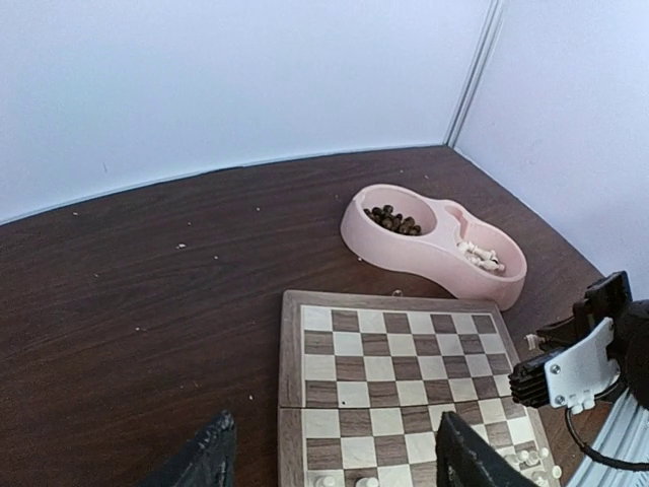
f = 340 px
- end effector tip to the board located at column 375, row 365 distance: 25.5cm.
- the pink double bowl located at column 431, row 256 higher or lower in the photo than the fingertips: Higher.
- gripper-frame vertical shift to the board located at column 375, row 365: Down by 15.7cm.
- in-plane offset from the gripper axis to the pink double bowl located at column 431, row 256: Right by 13.2cm and down by 10.8cm.
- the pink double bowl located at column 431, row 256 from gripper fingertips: 39.9cm.
